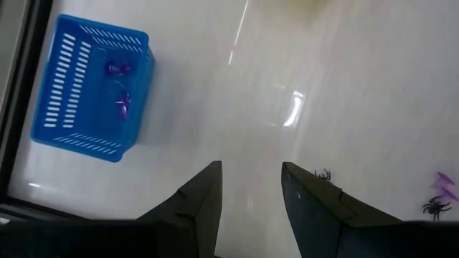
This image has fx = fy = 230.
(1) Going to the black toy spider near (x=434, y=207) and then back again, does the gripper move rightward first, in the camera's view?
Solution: yes
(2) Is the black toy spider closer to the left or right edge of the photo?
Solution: right
